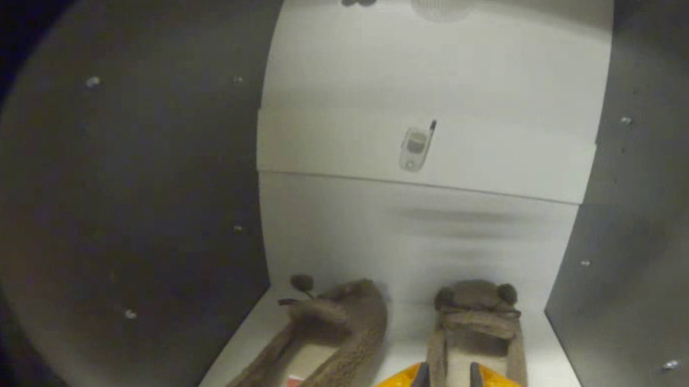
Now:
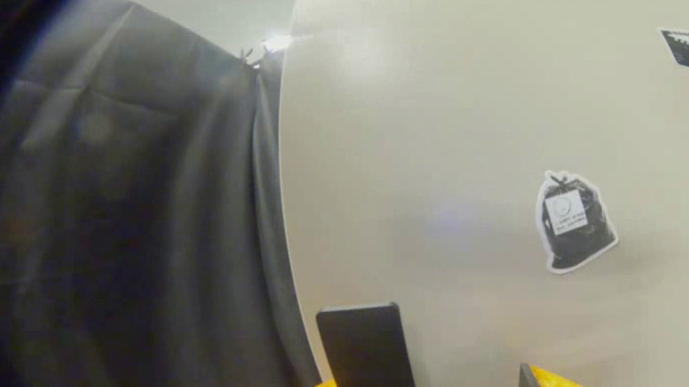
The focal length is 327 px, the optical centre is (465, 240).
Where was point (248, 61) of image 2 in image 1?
out of view
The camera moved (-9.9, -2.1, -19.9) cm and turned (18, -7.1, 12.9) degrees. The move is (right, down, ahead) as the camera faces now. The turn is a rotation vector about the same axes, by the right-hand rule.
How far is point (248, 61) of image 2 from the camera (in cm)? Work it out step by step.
Match in image 1: out of view, so can't triangulate
Depth by eye: about 80.3 cm
